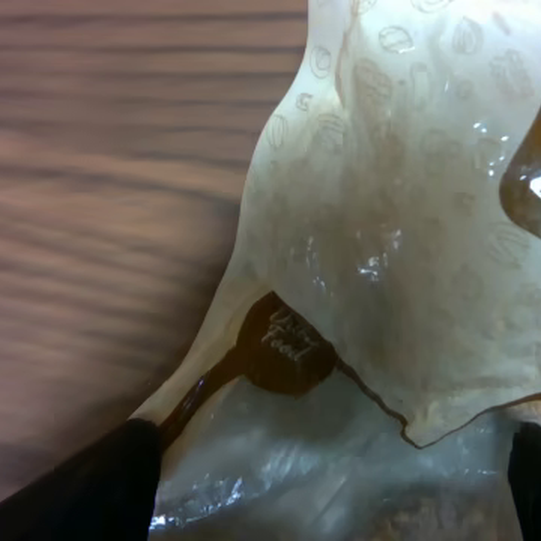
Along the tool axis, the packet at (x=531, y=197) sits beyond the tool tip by 2.8 cm.
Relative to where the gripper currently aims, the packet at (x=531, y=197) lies 4.1 cm to the right and 4.2 cm up.
